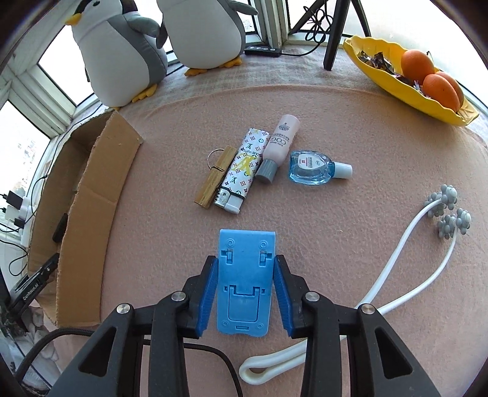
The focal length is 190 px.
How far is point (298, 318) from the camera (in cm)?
6.6
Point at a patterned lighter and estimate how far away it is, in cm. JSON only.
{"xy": [234, 188], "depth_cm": 15.3}
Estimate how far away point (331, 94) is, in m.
0.186
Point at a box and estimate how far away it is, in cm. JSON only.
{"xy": [85, 181], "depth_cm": 13.4}
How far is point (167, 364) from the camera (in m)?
0.040
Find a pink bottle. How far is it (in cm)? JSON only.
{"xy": [275, 153], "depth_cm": 15.1}
